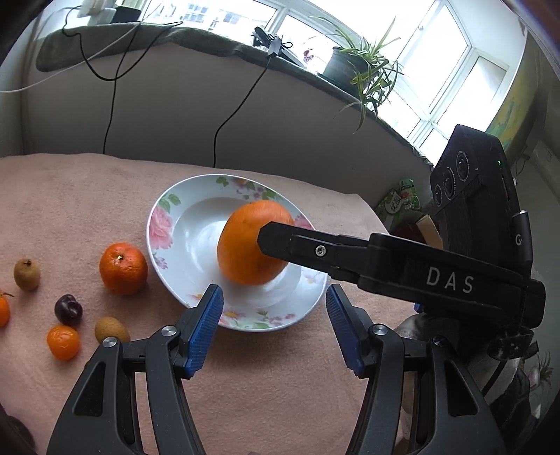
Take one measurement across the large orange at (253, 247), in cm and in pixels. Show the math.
Physical size ≈ 6.6 cm
Edge pixels: (246, 285), (263, 200)
Size in pixels = √((263 − 246)² + (285 − 200)²) = 87 px
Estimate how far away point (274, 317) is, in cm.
16.0
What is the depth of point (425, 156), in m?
0.67
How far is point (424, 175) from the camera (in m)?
0.76
